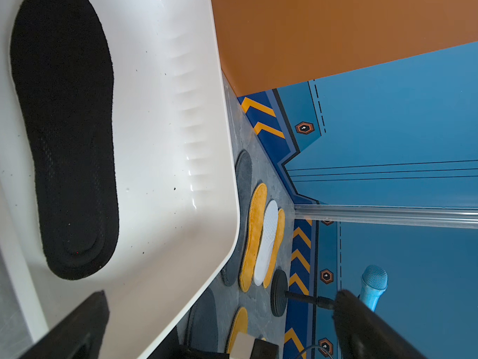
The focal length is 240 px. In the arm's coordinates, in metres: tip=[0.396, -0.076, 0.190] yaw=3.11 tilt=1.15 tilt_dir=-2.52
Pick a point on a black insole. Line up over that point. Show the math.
Black insole: at (60, 58)
Where the gripper would land: (28, 257)
Error right in the picture ≈ 0.006 m
Error up in the picture ≈ 0.150 m
Picture right, in the arm's axes = (cos(yaw), sin(yaw)) = (cos(3.11), sin(3.11)) = (-1.000, 0.032)
Picture up, in the arm's axes = (-sin(yaw), cos(yaw)) = (-0.032, -1.000)
Move = error right × picture right + error up × picture up = 0.006 × (-1.000, 0.032) + 0.150 × (-0.032, -1.000) = (-0.011, -0.150) m
Target = tip + move = (0.396, -0.076) + (-0.011, -0.150) = (0.385, -0.226) m
Length of the move = √((-0.011)² + (-0.150)²) = 0.150 m
Lined up before the move (within 0.02 m)? 0.150 ≥ 0.02, so no
